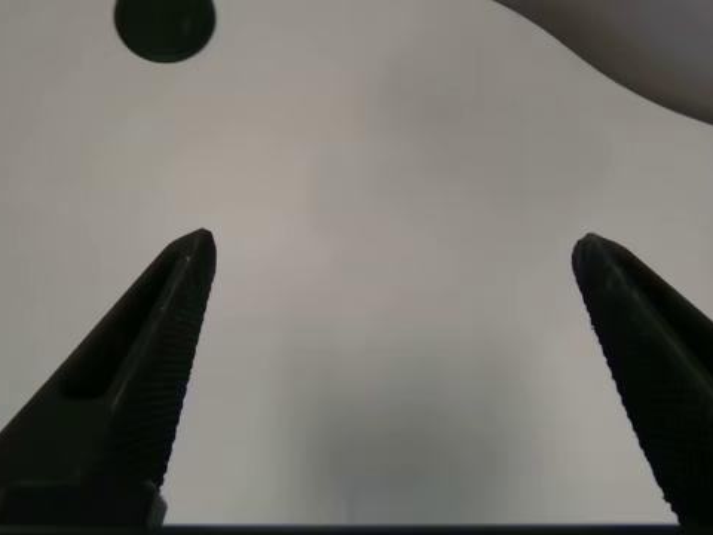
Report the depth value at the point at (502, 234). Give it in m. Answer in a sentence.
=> The camera is 0.306 m from the point at (502, 234).
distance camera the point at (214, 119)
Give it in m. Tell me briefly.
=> Estimated at 0.291 m.
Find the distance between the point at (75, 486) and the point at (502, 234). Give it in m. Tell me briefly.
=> Best guess: 0.281 m.
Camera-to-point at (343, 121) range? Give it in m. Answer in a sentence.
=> The camera is 0.301 m from the point at (343, 121).
